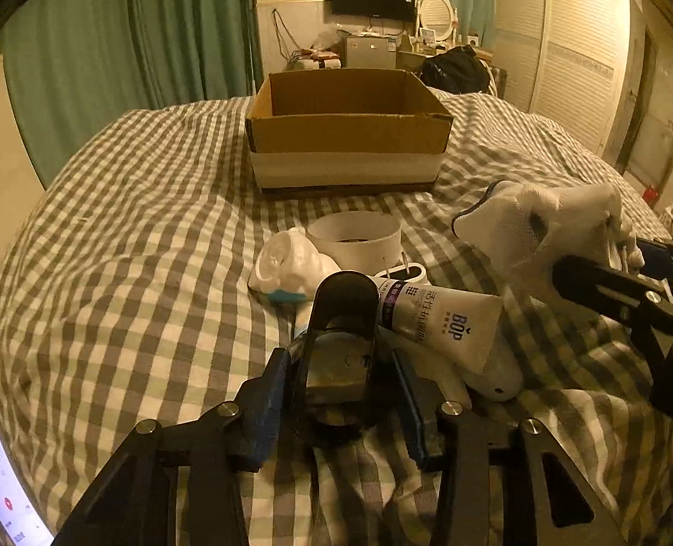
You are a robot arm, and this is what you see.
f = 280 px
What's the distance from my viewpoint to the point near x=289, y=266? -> Approx. 0.166 metres
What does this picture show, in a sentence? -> It shows a gripper over a small pile of items on a checked bedspread, with an open cardboard box behind them.
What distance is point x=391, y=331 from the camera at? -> Approx. 0.133 metres
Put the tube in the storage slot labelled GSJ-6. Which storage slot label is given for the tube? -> The label given for the tube is GSJ-6.
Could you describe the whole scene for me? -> A black gripper reaches over a bed with a checked cover, where a tube marked BOP, a white ring-shaped object and other small items lie in a pile. An open cardboard box sits behind them, and a white fabric item is on the right. Green curtains, white louvred doors and a cluttered area with a round mirror are in the background.
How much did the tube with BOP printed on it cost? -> The photo can't tell me what the tube cost.
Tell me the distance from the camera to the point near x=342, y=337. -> Approx. 0.129 metres
